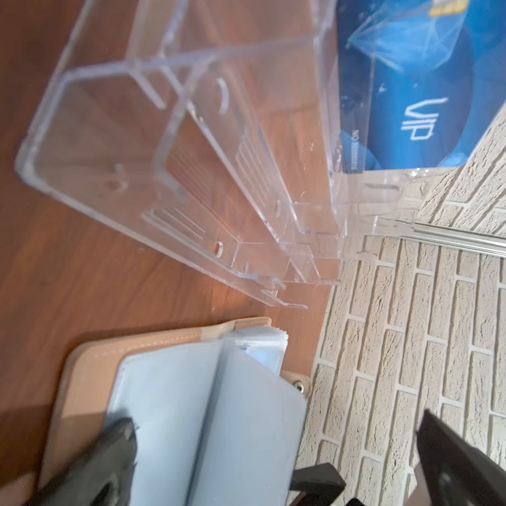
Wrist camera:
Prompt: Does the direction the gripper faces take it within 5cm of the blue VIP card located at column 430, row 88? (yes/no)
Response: No.

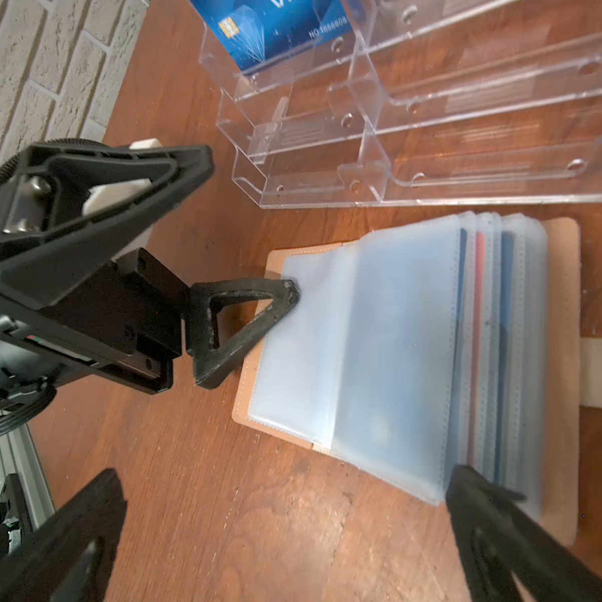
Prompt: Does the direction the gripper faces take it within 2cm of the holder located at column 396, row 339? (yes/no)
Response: No.

